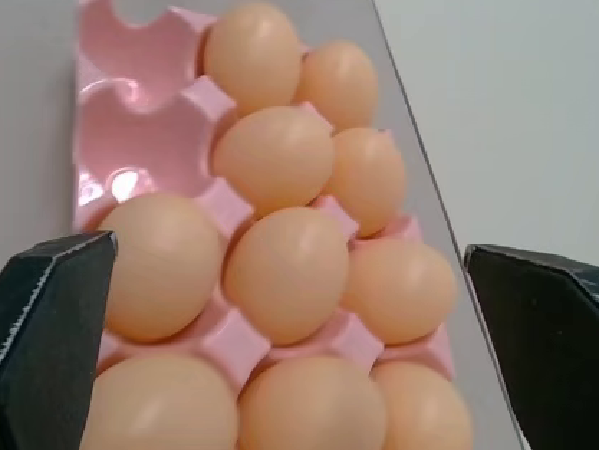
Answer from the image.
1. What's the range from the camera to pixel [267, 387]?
170 mm
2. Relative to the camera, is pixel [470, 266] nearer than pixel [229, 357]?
yes
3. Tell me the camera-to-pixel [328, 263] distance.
188 mm
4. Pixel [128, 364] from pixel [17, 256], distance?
79 mm
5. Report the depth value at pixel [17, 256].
71 mm
